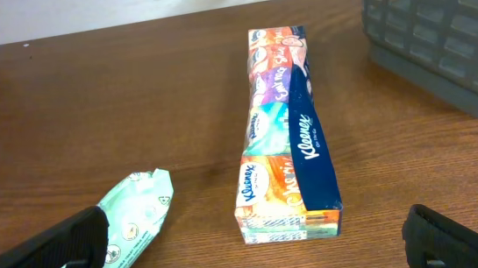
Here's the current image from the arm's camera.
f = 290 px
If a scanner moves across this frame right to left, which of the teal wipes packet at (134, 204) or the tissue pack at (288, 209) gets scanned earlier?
The tissue pack.
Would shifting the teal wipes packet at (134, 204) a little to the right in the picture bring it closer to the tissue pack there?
Yes.
